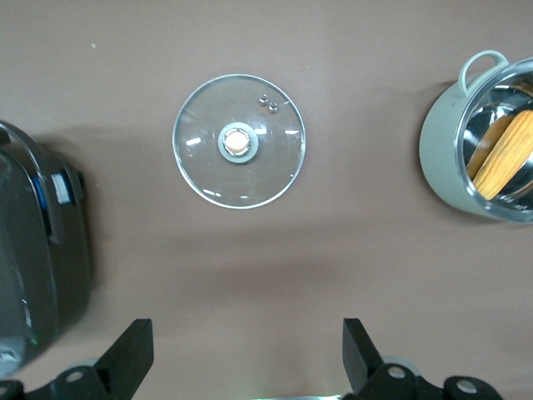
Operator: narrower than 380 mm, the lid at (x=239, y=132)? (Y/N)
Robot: Y
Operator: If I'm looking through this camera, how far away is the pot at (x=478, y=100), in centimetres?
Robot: 46.1 cm
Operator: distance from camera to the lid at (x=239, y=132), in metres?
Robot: 0.539 m
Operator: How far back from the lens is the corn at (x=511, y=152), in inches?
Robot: 20.5 in
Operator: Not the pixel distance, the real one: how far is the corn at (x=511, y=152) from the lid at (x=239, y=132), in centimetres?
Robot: 44.6 cm
